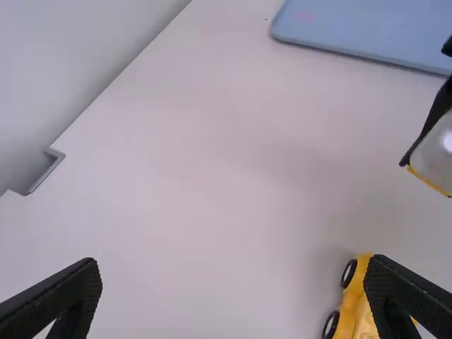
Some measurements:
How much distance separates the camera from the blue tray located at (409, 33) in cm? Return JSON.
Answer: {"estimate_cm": 44.4}
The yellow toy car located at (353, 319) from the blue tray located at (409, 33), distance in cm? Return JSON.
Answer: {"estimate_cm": 45.6}
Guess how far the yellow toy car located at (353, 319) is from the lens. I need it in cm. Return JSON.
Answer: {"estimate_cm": 20.9}
